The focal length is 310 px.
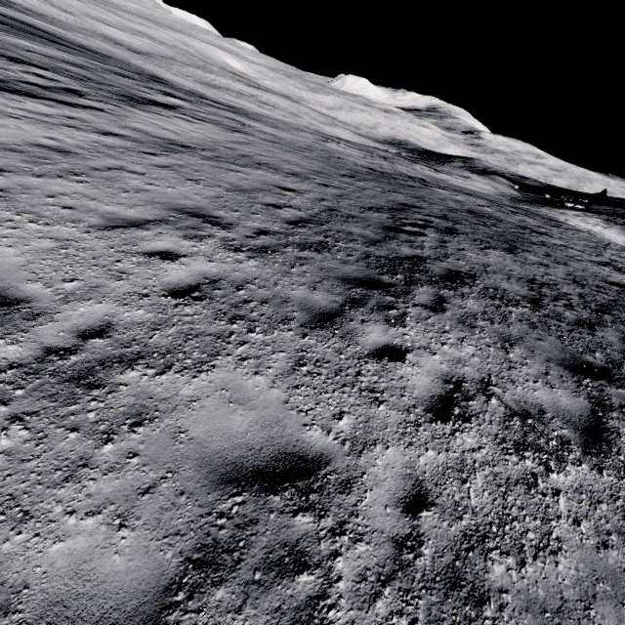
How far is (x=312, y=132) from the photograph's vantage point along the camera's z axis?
2467cm

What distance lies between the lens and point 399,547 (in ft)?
9.27

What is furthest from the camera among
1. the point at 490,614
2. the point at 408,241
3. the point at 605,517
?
the point at 408,241

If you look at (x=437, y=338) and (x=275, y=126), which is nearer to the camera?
(x=437, y=338)

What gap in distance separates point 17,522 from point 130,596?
1033 mm

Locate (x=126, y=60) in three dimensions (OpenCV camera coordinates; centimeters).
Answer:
(-2711, -3678, 4553)

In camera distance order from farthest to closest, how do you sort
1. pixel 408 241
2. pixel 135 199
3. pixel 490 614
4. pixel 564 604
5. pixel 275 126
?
1. pixel 275 126
2. pixel 408 241
3. pixel 135 199
4. pixel 564 604
5. pixel 490 614

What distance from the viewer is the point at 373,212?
35.0 ft

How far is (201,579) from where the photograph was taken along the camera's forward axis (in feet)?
7.66

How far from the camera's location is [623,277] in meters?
12.5

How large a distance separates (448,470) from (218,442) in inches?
100

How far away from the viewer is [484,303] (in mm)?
6801

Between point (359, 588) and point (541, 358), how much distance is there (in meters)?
4.87

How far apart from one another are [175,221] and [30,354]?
382 cm

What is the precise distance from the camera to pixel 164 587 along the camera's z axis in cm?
225

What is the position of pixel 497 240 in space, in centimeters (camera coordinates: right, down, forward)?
(690, -268, 1166)

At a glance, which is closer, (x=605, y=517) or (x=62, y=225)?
(x=605, y=517)

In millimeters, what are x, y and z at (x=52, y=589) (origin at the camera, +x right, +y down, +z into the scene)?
(-1760, 1872, 2113)

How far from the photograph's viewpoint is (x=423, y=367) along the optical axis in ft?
15.3

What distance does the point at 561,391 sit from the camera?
4918mm

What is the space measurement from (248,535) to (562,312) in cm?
855

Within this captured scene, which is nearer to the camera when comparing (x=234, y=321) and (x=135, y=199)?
(x=234, y=321)

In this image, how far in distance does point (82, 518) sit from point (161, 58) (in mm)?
84052
